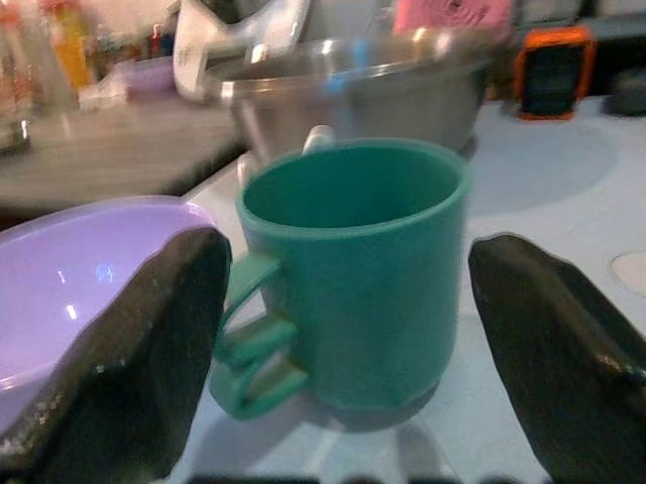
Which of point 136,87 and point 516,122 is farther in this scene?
point 136,87

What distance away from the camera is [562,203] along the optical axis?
0.287m

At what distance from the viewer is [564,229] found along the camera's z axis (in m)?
0.257

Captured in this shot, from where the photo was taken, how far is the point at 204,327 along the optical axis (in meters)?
0.081

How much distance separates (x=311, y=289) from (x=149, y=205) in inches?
6.20

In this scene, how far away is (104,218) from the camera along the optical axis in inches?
9.52

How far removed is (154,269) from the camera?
0.075 metres

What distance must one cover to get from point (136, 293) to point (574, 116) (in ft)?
1.599

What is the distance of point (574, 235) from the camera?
250 mm

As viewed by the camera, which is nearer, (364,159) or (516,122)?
(364,159)

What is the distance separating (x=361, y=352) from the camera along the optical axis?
0.134m

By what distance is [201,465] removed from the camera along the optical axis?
15.8cm

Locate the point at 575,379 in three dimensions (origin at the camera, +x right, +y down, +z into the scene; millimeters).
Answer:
(39, 22, 62)

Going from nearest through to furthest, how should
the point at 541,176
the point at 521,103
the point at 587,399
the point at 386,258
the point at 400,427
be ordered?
1. the point at 587,399
2. the point at 386,258
3. the point at 400,427
4. the point at 541,176
5. the point at 521,103

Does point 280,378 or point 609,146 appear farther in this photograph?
point 609,146

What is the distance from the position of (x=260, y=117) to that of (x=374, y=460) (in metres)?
0.242

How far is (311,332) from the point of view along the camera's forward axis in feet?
0.440

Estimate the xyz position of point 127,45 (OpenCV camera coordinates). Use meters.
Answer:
(-0.504, -0.495, 1.066)

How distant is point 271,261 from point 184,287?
55 millimetres

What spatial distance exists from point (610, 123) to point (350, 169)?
0.357m

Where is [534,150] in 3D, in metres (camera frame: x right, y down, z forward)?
(0.196, -0.079, 0.376)

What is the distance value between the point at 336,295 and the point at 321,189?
7.1 centimetres

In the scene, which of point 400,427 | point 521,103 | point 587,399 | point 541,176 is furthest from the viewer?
point 521,103
